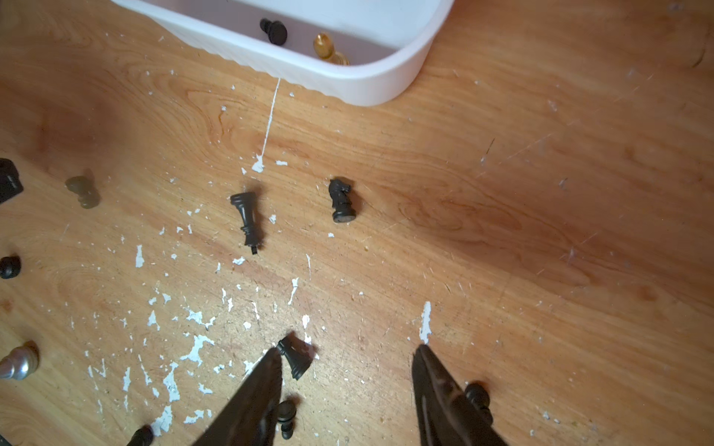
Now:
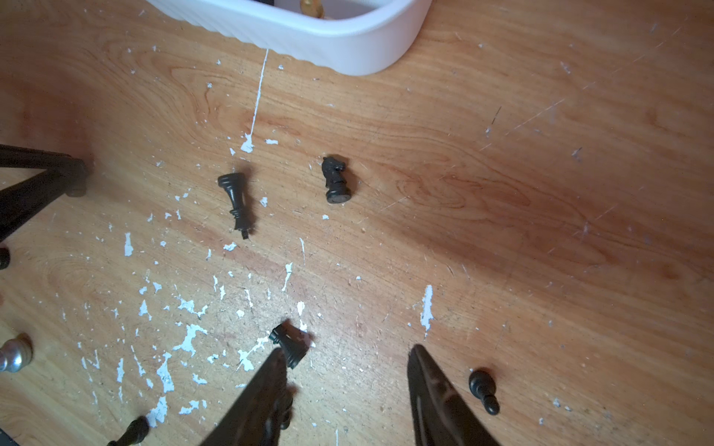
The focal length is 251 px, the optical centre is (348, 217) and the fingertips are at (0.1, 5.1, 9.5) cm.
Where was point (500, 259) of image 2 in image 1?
[494, 279]
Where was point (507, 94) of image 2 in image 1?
[500, 127]
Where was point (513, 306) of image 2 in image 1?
[506, 323]
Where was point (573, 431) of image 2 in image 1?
[561, 442]
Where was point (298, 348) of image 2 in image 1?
[303, 360]
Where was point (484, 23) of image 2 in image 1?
[479, 62]
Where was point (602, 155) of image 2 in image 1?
[586, 186]
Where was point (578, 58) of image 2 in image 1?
[563, 97]
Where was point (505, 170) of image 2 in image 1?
[498, 196]
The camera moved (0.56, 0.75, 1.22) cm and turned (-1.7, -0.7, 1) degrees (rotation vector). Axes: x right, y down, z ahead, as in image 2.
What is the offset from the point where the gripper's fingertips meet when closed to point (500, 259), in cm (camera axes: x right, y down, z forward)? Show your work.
In image 1: (494, 279)
Lens distortion: small, but non-square pixels can throw off triangulation
Depth by eye ≈ 16.1 cm
Right of the camera ≈ 9.7 cm
Down from the camera ≈ 2.5 cm
From the fingertips = (right, down, depth) - fingertips = (9.7, 2.5, 16.1) - (0.1, 5.1, 9.5) = (9.6, -2.6, 6.6) cm
Between the fingers? no
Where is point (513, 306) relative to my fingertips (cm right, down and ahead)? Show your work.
In image 1: (506, 323)
Lens distortion: small
With the camera's turn undone = (506, 323) rotated by (1.7, 0.7, -1) degrees = (510, 312)
Parallax in y = 312 - 306 = 6 px, too small to triangulate
Depth by eye ≈ 16.0 cm
Right of the camera ≈ 10.5 cm
Down from the camera ≈ 5.3 cm
From the fingertips = (right, down, depth) - fingertips = (10.5, 5.3, 16.0) - (0.1, 5.1, 9.5) = (10.4, 0.2, 6.5) cm
Between the fingers? no
